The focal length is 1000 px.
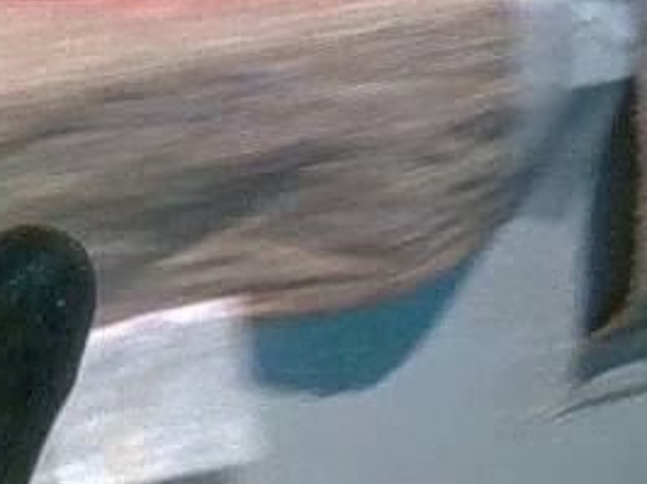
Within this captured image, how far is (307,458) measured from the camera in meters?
0.37

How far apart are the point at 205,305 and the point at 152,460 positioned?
4.9 cm

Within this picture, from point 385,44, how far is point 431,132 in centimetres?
3.2

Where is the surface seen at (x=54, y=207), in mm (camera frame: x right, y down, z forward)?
(-71, -9, 262)

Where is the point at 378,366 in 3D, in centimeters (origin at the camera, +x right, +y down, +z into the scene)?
(2.0, 4.5, 36.2)

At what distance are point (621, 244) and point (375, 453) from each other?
4.79 inches

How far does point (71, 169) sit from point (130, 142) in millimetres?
17

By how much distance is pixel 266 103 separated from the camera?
0.901 feet

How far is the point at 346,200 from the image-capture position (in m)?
0.30

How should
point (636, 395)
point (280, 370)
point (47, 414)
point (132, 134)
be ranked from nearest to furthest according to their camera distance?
point (47, 414) < point (132, 134) < point (280, 370) < point (636, 395)

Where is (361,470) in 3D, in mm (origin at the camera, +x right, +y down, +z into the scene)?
(15, 89, 387)

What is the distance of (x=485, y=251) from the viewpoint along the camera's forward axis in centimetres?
35.2

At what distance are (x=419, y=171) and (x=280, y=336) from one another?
0.259 feet

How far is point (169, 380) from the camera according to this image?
0.29 meters

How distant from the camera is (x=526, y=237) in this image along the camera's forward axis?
1.167 ft

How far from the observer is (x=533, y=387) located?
1.302ft

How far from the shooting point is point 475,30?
293 millimetres

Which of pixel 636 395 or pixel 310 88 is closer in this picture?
pixel 310 88

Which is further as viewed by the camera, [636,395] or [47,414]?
[636,395]

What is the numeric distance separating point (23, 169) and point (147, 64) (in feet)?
0.14

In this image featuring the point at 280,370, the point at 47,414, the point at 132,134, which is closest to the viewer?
the point at 47,414

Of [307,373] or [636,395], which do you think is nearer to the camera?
[307,373]

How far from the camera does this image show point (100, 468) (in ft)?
0.95
